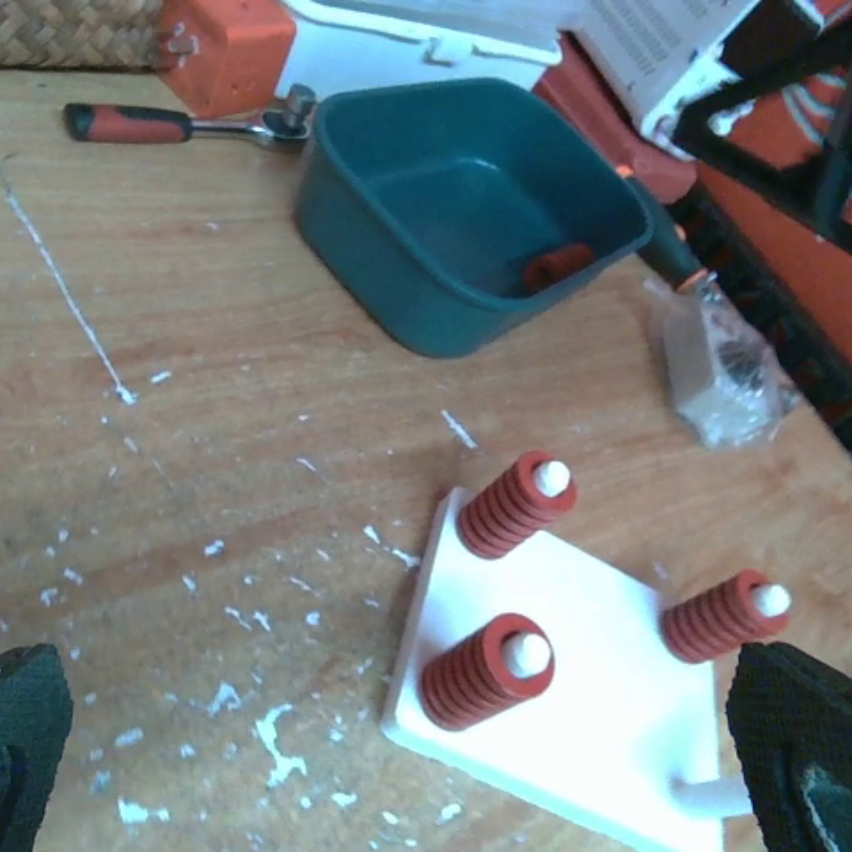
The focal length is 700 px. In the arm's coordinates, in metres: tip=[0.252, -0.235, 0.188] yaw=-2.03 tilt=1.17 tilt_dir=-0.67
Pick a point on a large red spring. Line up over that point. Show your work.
Large red spring: pixel (499, 666)
Going straight down, the gripper lands at: (159, 847)
Error right in the picture ≈ 0.089 m
Error up in the picture ≈ 0.051 m
Picture right, in the arm's axes = (cos(yaw), sin(yaw)) = (cos(-2.03), sin(-2.03)) = (-0.443, -0.896)
Picture up, in the arm's axes = (-sin(yaw), cos(yaw)) = (0.896, -0.443)
Move = error right * picture right + error up * picture up = 0.089 * (-0.443, -0.896) + 0.051 * (0.896, -0.443) = (0.006, -0.102) m
Goal = tip + move = (0.252, -0.235) + (0.006, -0.102) = (0.258, -0.337) m
Length of the move = sqrt(0.006^2 + (-0.102)^2) = 0.102 m
Lined up to begin with (within 0.02 m)? 0.102 >= 0.02, so no
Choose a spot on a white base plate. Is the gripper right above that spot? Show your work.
White base plate: pixel (622, 726)
Going straight down, the gripper lands at: (159, 847)
Error right in the picture ≈ 0.186 m
Error up in the picture ≈ 0.056 m
Picture right, in the arm's axes = (cos(yaw), sin(yaw)) = (cos(-2.03), sin(-2.03)) = (-0.443, -0.896)
Picture up, in the arm's axes = (-sin(yaw), cos(yaw)) = (0.896, -0.443)
Move = error right * picture right + error up * picture up = 0.186 * (-0.443, -0.896) + 0.056 * (0.896, -0.443) = (-0.032, -0.191) m
Goal = tip + move = (0.252, -0.235) + (-0.032, -0.191) = (0.220, -0.426) m
Length of the move = sqrt((-0.032)^2 + (-0.191)^2) = 0.194 m
Lined up (within 0.02 m)? 0.194 >= 0.02, so no
